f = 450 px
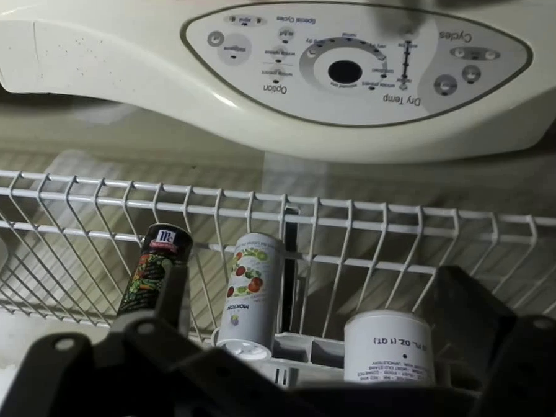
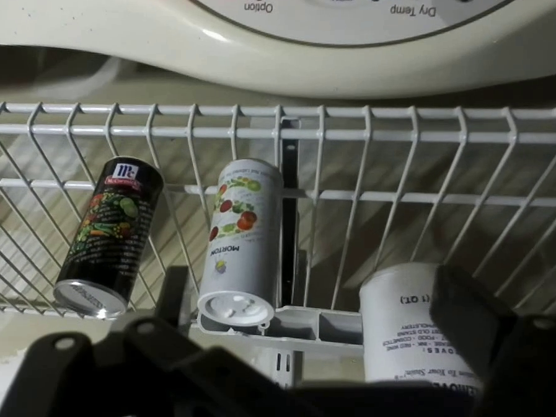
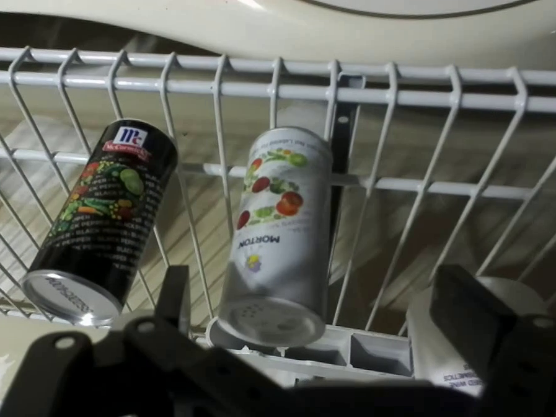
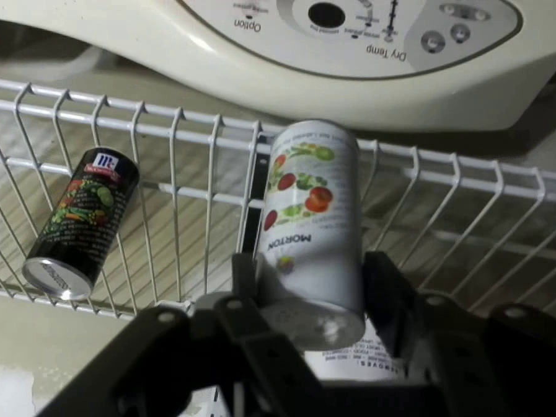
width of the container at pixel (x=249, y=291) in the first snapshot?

I'd estimate 1.5 inches.

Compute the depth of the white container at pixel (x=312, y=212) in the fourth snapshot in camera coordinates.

About 6.6 inches from the camera.

